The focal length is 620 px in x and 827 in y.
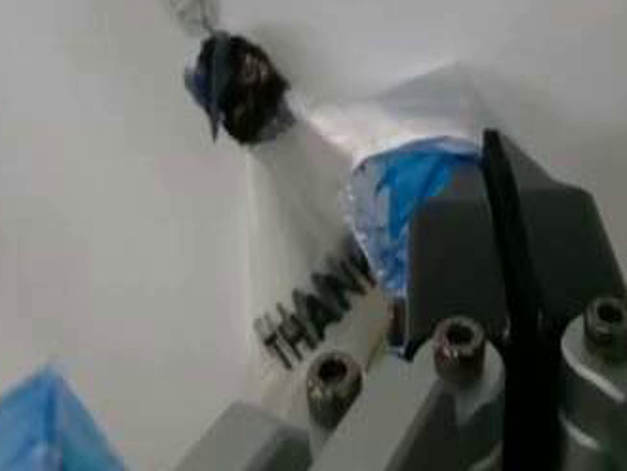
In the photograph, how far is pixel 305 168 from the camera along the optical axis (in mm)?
482

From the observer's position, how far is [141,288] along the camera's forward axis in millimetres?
592

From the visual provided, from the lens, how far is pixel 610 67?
0.415 m

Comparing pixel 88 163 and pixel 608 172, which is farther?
pixel 88 163

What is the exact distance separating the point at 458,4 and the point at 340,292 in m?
0.192

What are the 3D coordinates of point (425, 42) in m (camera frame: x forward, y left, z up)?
(0.443, -0.083, 0.106)

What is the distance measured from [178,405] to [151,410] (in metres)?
0.031

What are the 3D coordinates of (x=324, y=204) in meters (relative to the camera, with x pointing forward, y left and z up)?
(0.487, -0.010, 0.019)

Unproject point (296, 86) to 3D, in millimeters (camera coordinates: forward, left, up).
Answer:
(477, 12, 86)

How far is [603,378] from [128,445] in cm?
64.6

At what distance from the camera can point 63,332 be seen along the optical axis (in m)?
0.635

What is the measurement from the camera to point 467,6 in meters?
0.425

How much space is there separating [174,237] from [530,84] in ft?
1.034

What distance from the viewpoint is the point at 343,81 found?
0.468 m

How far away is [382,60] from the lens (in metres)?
0.455

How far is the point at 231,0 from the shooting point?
0.468 meters

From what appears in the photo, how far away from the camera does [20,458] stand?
265 mm

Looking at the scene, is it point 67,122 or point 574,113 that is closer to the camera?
point 574,113

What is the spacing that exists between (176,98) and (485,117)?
0.243 m

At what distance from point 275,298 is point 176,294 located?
0.361ft

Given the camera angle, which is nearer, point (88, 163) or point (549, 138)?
point (549, 138)
